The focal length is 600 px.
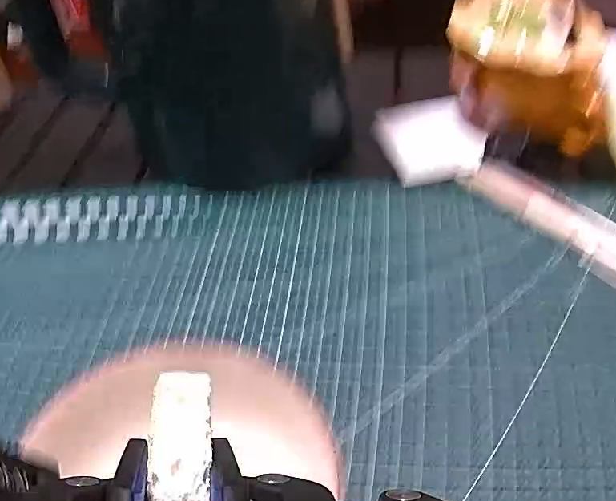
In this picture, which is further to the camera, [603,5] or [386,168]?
[603,5]

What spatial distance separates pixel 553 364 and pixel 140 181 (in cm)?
28.8

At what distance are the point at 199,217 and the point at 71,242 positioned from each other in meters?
0.083

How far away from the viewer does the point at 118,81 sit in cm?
35.6

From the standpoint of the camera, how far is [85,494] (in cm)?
8.4

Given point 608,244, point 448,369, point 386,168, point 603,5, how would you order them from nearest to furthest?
point 448,369
point 608,244
point 386,168
point 603,5

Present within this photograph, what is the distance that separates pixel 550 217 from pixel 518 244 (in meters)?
0.026

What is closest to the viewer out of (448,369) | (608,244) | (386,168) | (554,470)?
(554,470)

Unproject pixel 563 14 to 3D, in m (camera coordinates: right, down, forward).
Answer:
(0.159, -0.142, 0.317)

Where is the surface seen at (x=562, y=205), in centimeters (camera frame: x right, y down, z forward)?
(14.8, -2.8, 32.2)

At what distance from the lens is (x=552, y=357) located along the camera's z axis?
0.260 m

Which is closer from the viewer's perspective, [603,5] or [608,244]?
[608,244]

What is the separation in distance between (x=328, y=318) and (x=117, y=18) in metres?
0.206

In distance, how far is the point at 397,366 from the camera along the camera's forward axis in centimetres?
26.6

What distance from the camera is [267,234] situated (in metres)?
0.340

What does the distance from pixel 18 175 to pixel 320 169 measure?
0.239 meters

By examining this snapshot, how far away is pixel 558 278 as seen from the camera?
0.961ft

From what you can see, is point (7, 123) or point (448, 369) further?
point (7, 123)

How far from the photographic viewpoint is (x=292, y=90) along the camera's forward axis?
0.344 metres

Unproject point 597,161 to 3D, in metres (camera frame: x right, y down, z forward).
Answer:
(0.195, -0.062, 0.360)

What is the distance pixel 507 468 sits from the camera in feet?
0.734

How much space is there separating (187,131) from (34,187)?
0.477 ft

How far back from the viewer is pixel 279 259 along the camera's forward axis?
0.324 metres
